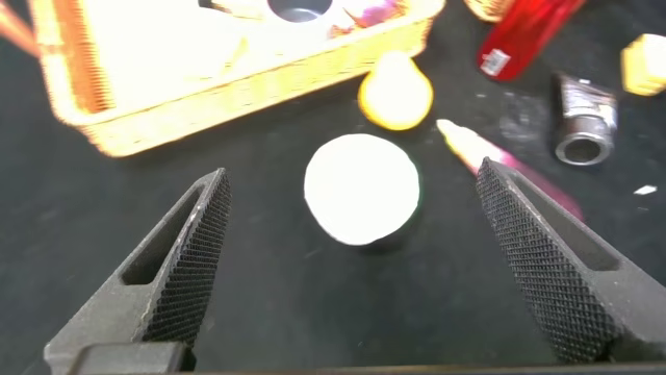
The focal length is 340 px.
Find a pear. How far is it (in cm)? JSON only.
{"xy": [396, 88], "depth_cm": 32.9}
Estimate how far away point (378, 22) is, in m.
0.413
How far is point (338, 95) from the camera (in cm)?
39.5
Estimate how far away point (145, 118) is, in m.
0.318
